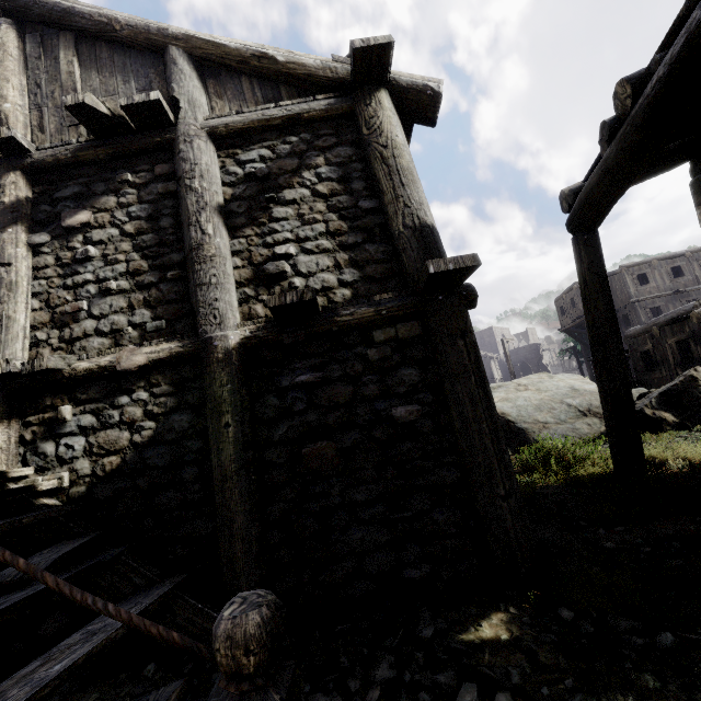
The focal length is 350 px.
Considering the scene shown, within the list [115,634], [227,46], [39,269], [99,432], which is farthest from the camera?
[227,46]

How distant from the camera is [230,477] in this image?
338 cm

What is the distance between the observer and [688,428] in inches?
346

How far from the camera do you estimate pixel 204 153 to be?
4352mm

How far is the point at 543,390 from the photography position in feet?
39.7

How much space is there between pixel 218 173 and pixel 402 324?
9.88 ft

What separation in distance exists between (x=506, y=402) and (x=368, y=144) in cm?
949

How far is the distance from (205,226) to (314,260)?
132cm

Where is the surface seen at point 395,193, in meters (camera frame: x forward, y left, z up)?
(4.07, -0.53, 1.82)

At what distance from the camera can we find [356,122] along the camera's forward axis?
4.54 meters

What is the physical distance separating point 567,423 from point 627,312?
22.7 metres

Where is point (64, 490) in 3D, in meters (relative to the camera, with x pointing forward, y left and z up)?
(3.59, 2.94, -1.43)

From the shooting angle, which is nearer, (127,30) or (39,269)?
(39,269)

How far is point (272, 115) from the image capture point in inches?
177

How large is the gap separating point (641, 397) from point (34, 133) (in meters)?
14.7

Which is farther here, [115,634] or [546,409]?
[546,409]

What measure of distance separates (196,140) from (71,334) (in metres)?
2.77

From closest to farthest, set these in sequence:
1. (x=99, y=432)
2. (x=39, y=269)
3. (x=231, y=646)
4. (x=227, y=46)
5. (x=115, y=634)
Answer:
(x=231, y=646) < (x=115, y=634) < (x=99, y=432) < (x=39, y=269) < (x=227, y=46)

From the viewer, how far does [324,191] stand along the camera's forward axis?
4.30 meters

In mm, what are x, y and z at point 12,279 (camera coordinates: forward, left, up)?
(4074, 3928, 821)

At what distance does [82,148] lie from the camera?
14.6 feet

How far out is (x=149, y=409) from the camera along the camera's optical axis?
3.73 m

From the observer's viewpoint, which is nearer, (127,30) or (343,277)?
(343,277)
